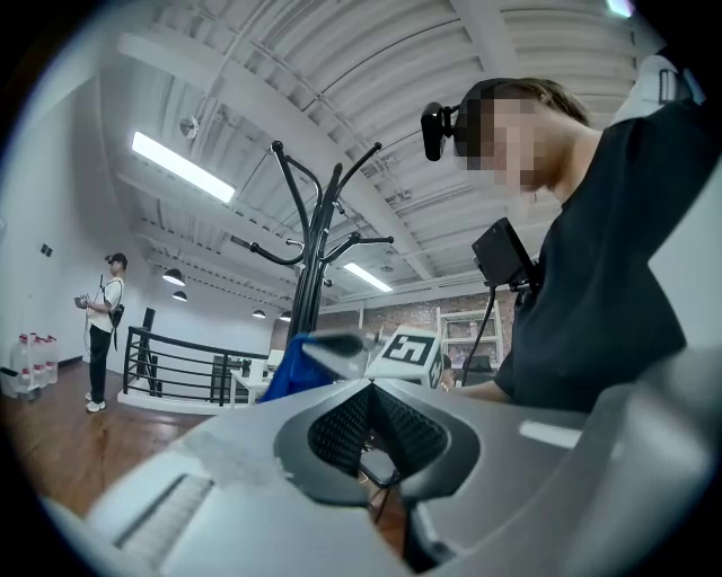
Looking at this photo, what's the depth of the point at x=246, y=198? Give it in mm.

1926 millimetres

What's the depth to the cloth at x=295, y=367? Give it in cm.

21.5 centimetres

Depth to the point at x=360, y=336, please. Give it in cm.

25.9 centimetres

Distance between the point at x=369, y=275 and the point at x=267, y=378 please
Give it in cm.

202.2 centimetres

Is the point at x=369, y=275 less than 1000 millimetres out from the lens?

No

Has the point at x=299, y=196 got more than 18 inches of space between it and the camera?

No

